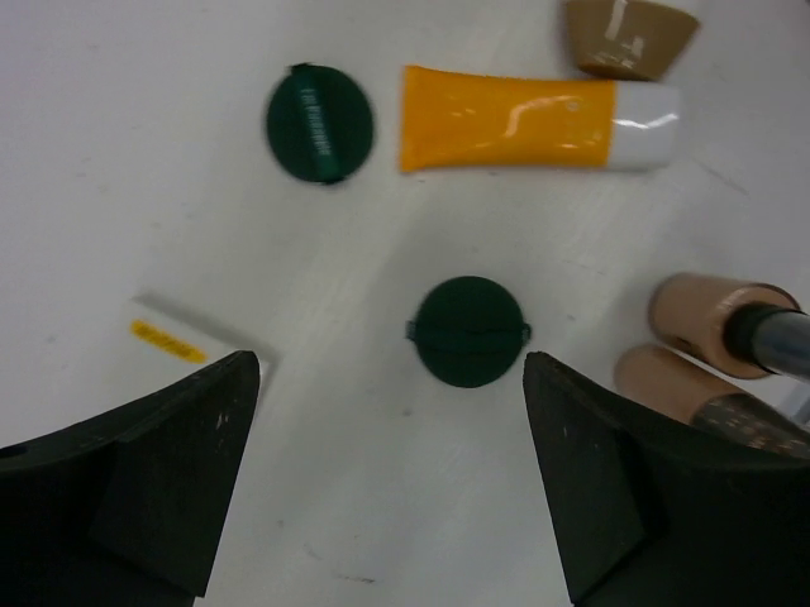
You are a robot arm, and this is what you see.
- Suppose the photo is turned upside down. Does the dark green disc end up nearer the bottom than the orange tube?
[A] yes
[B] no
- B
- If sunlight bounced off a mirror at the orange tube and landed on the flat white square, which way in the frame would the reflected light travel, right or left?
[A] left
[B] right
- A
- Seen from the wrist camera, if the arm fetches the flat white square and brings it back to the gripper's starting point, is the trip out a move to the left?
[A] no
[B] yes
- B
- Scanning upward from the bottom edge of the image, which of the orange tube or the dark green disc do you hit first?
[A] the dark green disc
[B] the orange tube
- A
